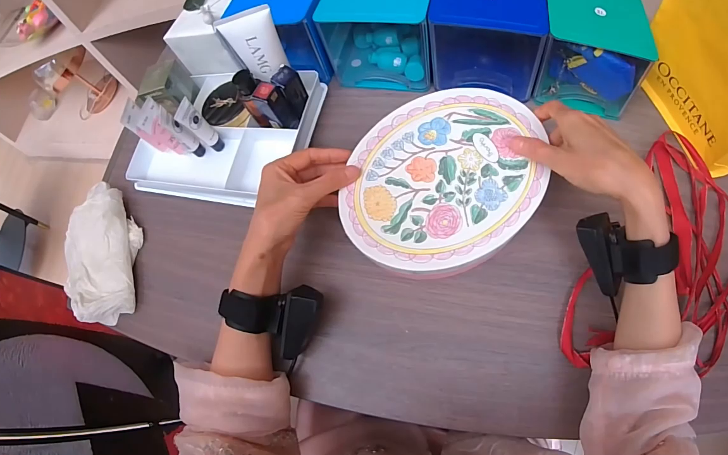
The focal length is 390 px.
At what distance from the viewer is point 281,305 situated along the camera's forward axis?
351 mm

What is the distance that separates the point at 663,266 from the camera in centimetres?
22.3

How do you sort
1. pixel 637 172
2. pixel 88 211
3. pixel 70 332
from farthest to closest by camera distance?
1. pixel 70 332
2. pixel 88 211
3. pixel 637 172

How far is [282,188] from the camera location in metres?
0.342

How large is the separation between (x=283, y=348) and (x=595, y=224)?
30.3cm

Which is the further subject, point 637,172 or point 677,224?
point 677,224

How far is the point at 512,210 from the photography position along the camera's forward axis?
1.045 ft

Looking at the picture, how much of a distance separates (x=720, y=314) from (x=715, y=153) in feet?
0.637

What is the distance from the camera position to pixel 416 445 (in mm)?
358

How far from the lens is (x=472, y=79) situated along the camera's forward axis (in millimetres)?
429

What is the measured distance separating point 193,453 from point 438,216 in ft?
1.006

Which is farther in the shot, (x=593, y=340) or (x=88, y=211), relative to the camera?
(x=88, y=211)

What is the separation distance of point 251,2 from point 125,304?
401 mm

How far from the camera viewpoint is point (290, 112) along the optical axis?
42.8cm

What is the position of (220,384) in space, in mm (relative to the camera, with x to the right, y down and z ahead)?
(-132, 140, 315)

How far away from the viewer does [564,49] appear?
375 millimetres

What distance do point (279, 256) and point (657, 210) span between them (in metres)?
0.316

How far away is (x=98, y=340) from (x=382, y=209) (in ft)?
2.722

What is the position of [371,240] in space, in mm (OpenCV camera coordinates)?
(6, 11, 333)

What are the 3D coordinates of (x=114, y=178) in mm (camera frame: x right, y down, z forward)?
(-393, -77, 517)

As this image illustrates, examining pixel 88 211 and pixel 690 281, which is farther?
pixel 88 211

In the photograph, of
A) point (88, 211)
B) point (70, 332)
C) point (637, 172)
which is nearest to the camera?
point (637, 172)

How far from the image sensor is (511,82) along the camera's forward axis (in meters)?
0.408
